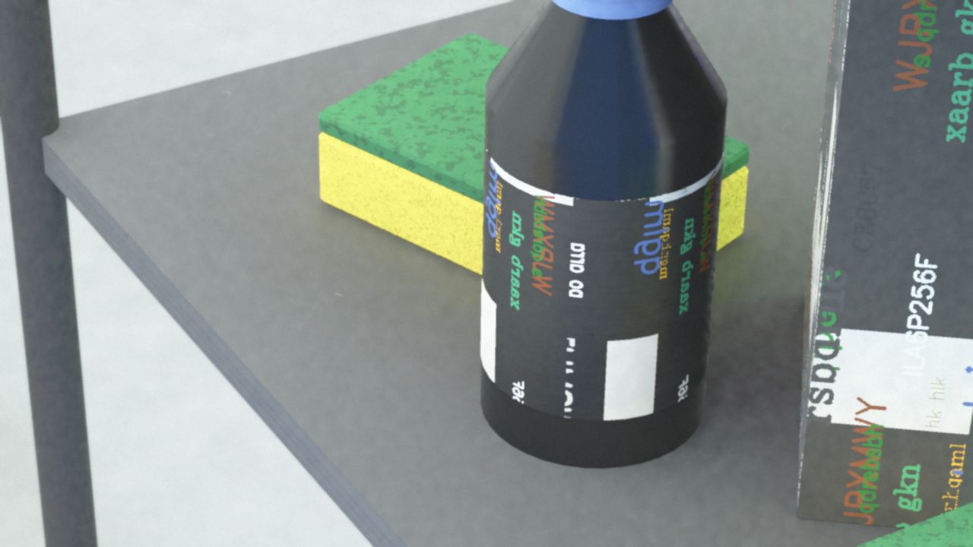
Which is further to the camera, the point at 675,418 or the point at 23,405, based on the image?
the point at 23,405

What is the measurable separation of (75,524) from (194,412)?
142.1 cm

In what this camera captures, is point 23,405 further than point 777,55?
Yes

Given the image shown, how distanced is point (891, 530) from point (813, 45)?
0.252 metres

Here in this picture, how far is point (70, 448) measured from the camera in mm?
818

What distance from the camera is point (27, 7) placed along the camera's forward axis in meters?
0.730

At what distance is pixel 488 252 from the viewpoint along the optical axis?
0.609 metres

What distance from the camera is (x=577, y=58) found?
571 millimetres

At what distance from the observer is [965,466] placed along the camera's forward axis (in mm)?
622

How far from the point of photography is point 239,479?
2166 millimetres

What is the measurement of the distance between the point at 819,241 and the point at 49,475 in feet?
1.070

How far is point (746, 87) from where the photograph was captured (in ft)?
2.582

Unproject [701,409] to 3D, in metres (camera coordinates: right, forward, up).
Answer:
(0.055, 0.633, -0.035)

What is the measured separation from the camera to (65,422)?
81.1cm

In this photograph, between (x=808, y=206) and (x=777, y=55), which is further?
(x=777, y=55)

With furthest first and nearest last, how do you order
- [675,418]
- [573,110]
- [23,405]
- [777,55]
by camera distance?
1. [23,405]
2. [777,55]
3. [675,418]
4. [573,110]

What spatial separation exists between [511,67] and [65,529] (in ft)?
1.049

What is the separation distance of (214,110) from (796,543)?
262 millimetres

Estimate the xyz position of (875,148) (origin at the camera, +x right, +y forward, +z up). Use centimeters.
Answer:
(8.5, 54.5, 2.7)

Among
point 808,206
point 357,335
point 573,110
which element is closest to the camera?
point 573,110

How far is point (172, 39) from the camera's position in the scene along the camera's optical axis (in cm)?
285.8

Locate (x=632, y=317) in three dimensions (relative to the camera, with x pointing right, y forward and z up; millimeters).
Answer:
(35, 596, -11)
